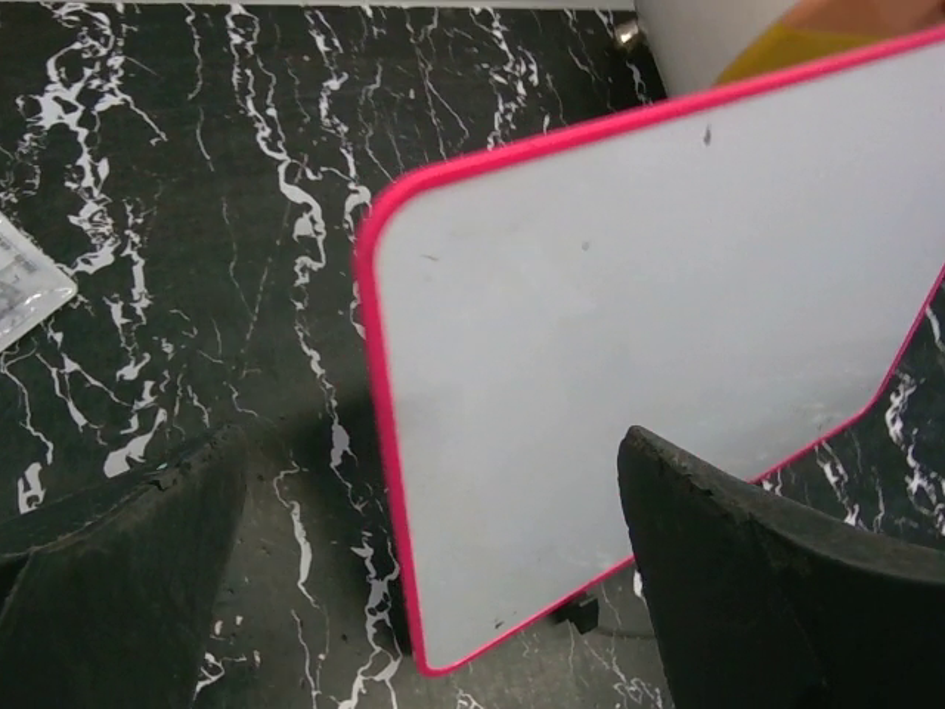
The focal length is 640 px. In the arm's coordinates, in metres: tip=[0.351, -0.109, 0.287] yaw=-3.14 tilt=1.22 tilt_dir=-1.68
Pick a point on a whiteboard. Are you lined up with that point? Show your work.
Whiteboard: pixel (662, 269)
Spot straight below the gripper: (309, 525)
Gap right in the image: about 0.114 m
Gap up in the image: about 0.089 m
Image right, in the arm's axes = (cos(yaw), sin(yaw)) = (cos(-3.14), sin(-3.14)) = (-1.000, -0.002)
Image up, in the arm's axes = (-sin(yaw), cos(yaw)) = (0.002, -1.000)
Move = gap right * image right + gap up * image up = 0.114 * (-1.000, -0.002) + 0.089 * (0.002, -1.000) = (-0.114, -0.089) m
Target = tip + move = (0.351, -0.109) + (-0.114, -0.089) = (0.237, -0.198) m
Distance to move = sqrt((-0.114)^2 + (-0.089)^2) = 0.145 m
Lined up (within 0.02 m)? 0.145 >= 0.02, so no
